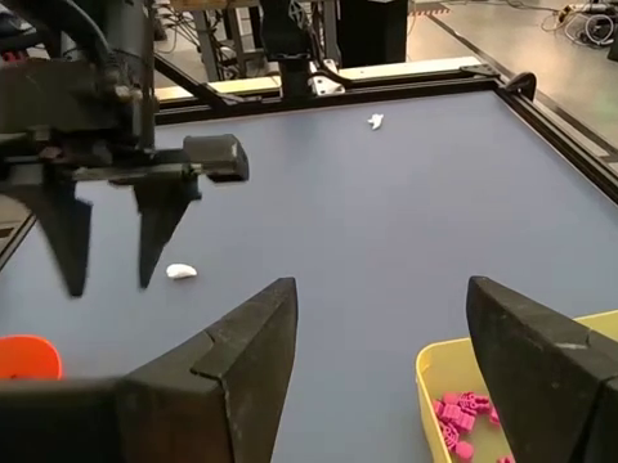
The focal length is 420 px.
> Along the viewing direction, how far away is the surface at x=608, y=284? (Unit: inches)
15.0 inches
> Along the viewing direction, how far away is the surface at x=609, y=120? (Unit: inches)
87.5 inches
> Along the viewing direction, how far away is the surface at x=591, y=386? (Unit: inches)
2.3 inches
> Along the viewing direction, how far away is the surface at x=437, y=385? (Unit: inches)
11.9 inches
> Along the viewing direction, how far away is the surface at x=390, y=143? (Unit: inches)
24.7 inches
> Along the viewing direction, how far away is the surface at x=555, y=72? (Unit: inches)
110.1 inches
